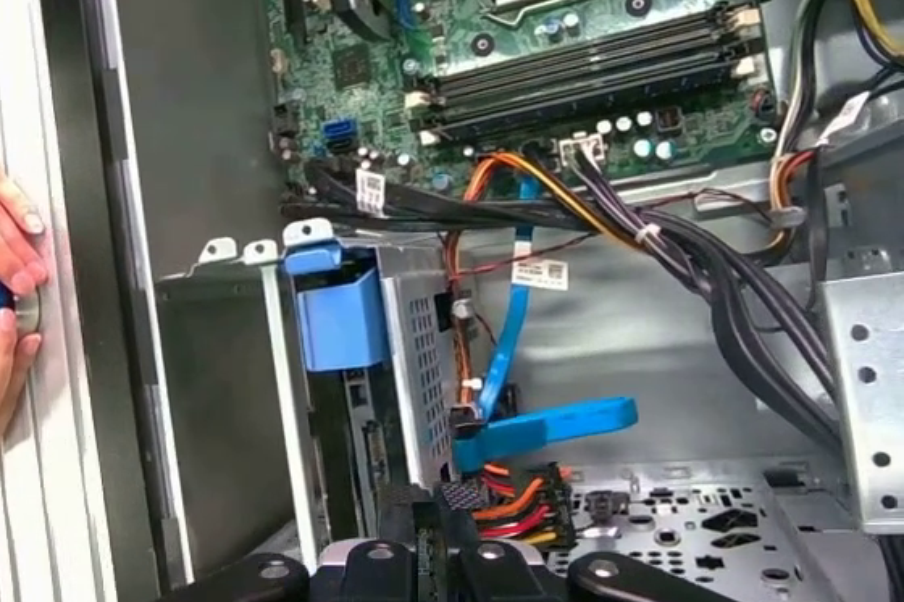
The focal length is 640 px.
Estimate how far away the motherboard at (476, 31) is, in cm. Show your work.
Actual span ≈ 25.6 cm
Edge pixels: (268, 31), (762, 31)
Span in the image = 762 - 268 = 494 px
Distance = focal length * actual span / span in the image = 640 * 25.6 / 494 = 33.2 cm
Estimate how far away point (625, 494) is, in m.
0.295
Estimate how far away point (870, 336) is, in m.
0.152
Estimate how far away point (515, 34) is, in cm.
32.6
